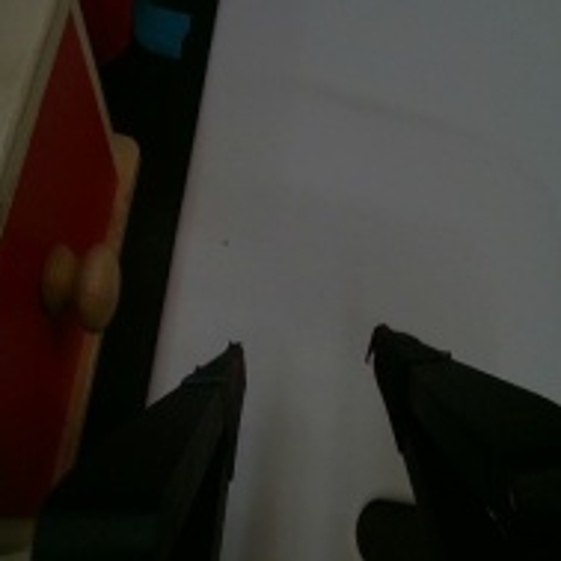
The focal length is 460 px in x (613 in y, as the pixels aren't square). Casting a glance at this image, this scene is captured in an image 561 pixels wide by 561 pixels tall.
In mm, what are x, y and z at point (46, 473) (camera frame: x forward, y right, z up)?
(168, -85, -52)

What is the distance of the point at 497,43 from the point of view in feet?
0.862

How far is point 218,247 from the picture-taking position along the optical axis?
0.694 feet

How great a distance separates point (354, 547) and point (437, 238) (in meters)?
0.116

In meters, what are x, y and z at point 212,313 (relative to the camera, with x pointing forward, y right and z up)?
(0.203, -0.030, -0.011)

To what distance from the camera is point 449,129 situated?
0.796ft

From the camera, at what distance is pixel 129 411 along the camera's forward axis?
0.191 m

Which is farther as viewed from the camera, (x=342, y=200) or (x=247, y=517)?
(x=342, y=200)

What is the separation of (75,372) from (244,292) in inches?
2.88

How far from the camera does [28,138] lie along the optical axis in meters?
0.118

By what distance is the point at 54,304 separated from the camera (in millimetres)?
147

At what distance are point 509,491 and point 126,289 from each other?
17.0cm

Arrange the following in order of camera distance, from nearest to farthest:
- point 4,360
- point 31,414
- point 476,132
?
point 4,360
point 31,414
point 476,132

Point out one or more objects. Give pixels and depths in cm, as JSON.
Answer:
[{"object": "wooden box", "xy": [10, 197], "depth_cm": 11.3}]

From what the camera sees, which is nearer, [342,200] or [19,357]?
[19,357]

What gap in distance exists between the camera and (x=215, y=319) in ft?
0.665

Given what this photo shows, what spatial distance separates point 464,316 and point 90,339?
0.551ft

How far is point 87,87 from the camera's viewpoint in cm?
16.3
